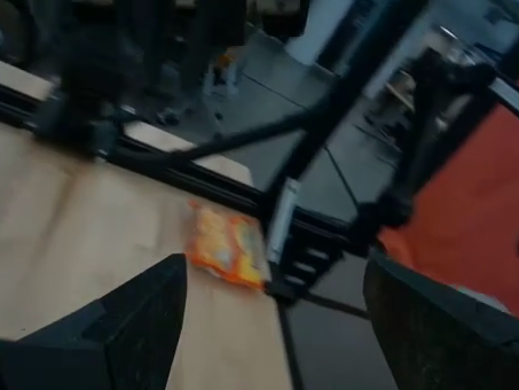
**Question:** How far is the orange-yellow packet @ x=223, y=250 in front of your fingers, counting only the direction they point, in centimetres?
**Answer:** 40 cm

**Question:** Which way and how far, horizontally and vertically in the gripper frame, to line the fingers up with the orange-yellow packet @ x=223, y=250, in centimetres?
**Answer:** 5 cm left / 19 cm down

